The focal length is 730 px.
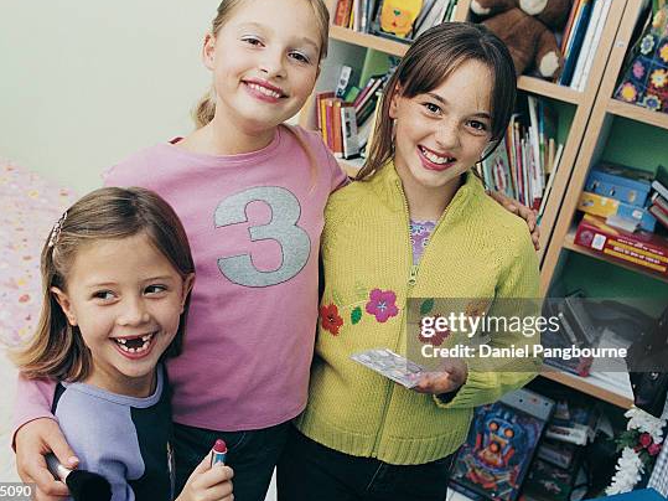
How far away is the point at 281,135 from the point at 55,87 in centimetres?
222

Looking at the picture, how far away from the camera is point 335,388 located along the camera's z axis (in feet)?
4.10

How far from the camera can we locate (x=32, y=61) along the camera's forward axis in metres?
3.13

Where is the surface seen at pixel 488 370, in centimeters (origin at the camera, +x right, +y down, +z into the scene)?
(27, 21, 127)

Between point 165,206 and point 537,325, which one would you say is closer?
point 165,206

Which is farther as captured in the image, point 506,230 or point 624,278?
point 624,278

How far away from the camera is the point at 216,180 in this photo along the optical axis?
1.13m

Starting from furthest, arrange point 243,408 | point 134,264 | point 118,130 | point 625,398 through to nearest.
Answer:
point 118,130
point 625,398
point 243,408
point 134,264

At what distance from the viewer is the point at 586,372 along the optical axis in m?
1.99

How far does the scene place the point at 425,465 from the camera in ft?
4.27

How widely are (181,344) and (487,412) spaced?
1.25 metres

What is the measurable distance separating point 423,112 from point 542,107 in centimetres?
88

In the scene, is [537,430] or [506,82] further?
[537,430]

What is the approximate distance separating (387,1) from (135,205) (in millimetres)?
1299

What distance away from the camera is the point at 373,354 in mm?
1184

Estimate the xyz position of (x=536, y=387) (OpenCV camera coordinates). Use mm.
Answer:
(601, 408, 2185)

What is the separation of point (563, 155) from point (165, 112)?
1.65m

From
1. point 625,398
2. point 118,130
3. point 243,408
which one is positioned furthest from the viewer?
point 118,130

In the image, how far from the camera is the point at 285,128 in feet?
4.19

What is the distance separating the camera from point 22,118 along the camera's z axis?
10.6ft

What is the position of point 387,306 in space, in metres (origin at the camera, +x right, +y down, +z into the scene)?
(0.09, 0.09, 1.23)

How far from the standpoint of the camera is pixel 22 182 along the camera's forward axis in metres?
3.10

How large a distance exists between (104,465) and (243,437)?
284 millimetres
